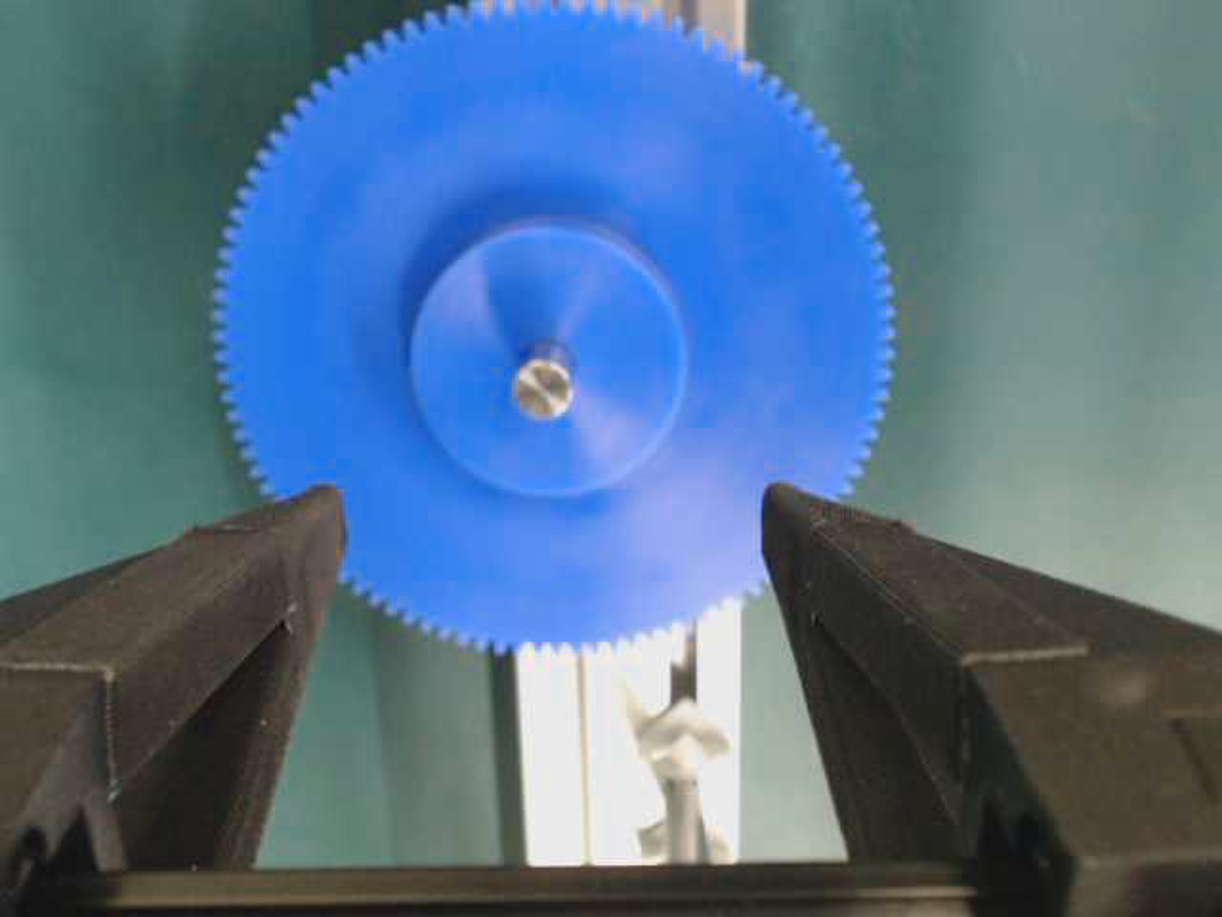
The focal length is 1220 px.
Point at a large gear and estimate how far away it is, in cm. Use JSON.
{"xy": [575, 182], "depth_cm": 26.0}
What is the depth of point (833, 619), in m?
0.133
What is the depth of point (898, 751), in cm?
13.1
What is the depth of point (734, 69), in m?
0.253
